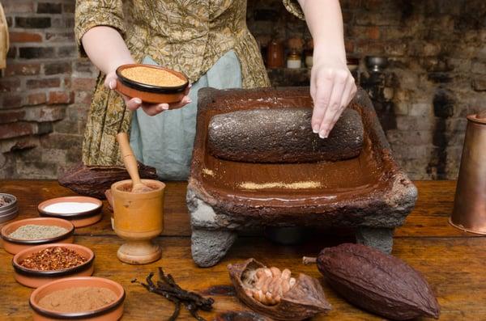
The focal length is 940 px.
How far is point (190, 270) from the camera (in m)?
1.405
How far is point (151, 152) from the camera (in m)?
1.825
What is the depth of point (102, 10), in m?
1.661
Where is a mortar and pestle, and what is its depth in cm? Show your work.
Position in the image: (137, 212)
Endpoints: (125, 133), (143, 263)
Apparent size = √((143 − 125)² + (263 − 133)²) = 131 px
Real size ≈ 19.8 cm
Depth = focal length × real size ÷ apparent size = 940 × 19.8 ÷ 131 = 142.1 cm
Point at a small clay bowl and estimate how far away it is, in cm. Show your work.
Position in the image: (51, 275)
Endpoints: (14, 272), (94, 259)
Apparent size = √((94 − 14)² + (272 − 259)²) = 81 px
Real size ≈ 11.4 cm
Depth = focal length × real size ÷ apparent size = 940 × 11.4 ÷ 81 = 132.3 cm
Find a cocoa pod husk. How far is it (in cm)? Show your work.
Position in the image: (99, 178)
Endpoints: (59, 182), (156, 172)
Apparent size = √((156 − 59)² + (182 − 172)²) = 98 px
Real size ≈ 17.0 cm
Depth = focal length × real size ÷ apparent size = 940 × 17.0 ÷ 98 = 163.1 cm
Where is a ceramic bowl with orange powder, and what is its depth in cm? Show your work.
Position in the image: (151, 83)
Endpoints: (117, 78), (185, 88)
Apparent size = √((185 − 117)² + (88 − 78)²) = 69 px
Real size ≈ 10.8 cm
Depth = focal length × real size ÷ apparent size = 940 × 10.8 ÷ 69 = 147.1 cm
